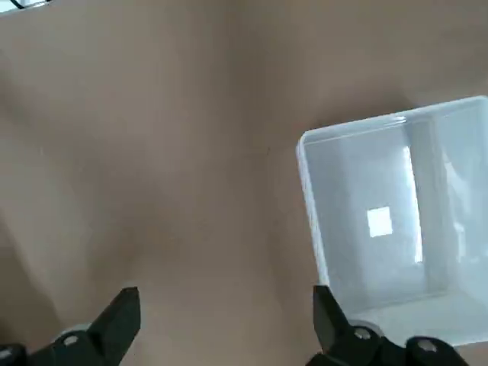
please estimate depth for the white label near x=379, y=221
Roughly 0.476 m.
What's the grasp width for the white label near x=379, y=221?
Roughly 0.036 m.
